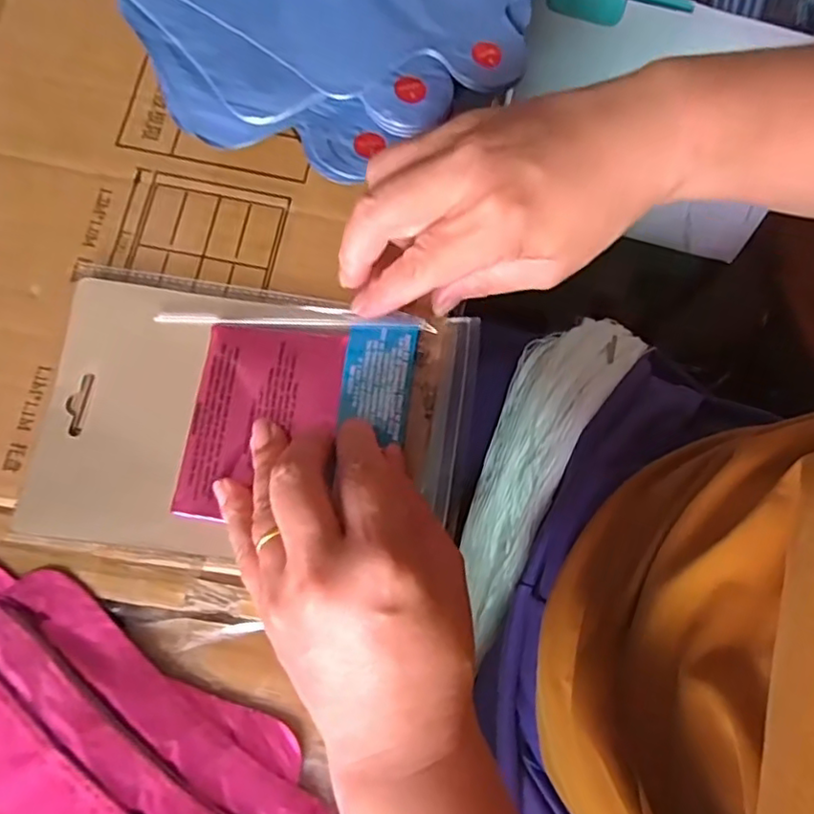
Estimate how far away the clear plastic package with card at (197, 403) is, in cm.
27.3
